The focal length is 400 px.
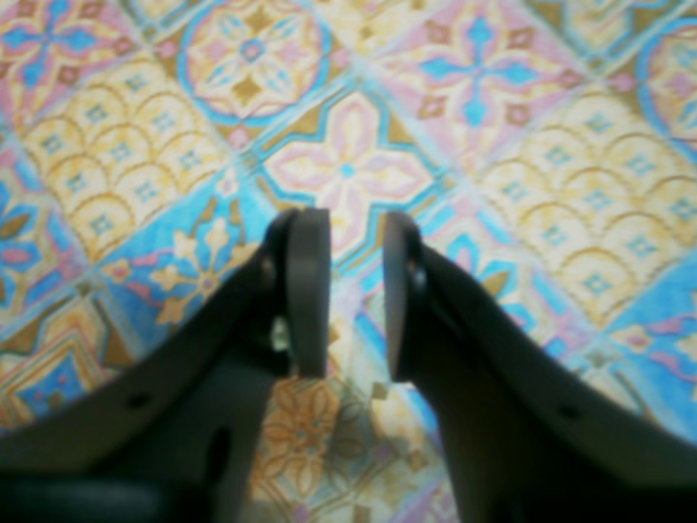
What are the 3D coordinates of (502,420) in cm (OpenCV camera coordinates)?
(2.4, 2.5, 6.3)

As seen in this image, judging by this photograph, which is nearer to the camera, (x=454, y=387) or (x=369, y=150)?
(x=454, y=387)

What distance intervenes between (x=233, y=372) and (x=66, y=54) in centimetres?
24.6

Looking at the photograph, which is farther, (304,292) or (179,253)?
(179,253)

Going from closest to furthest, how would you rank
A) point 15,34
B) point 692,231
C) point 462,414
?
point 462,414 < point 692,231 < point 15,34

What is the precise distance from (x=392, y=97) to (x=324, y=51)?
0.153ft

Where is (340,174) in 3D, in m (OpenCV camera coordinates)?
(-0.004, -0.044, 0.202)

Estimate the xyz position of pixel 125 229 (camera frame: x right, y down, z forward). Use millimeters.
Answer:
(-114, -16, 203)

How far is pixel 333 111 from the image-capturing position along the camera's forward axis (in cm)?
20.9

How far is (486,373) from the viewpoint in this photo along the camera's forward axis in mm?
66

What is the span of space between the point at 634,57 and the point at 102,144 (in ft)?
0.932

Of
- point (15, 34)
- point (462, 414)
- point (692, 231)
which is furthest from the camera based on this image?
point (15, 34)

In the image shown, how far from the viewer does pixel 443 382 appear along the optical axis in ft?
0.279

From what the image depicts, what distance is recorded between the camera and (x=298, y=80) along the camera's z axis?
214mm

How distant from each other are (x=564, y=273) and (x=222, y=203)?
17.0cm

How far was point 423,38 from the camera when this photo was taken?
0.703 feet

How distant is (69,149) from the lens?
213mm

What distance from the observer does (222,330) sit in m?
0.074

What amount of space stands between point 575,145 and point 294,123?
143 millimetres

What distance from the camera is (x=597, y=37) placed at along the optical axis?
0.687 ft

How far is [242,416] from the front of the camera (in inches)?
3.19

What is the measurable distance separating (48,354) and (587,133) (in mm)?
288

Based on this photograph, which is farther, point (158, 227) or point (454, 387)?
point (158, 227)
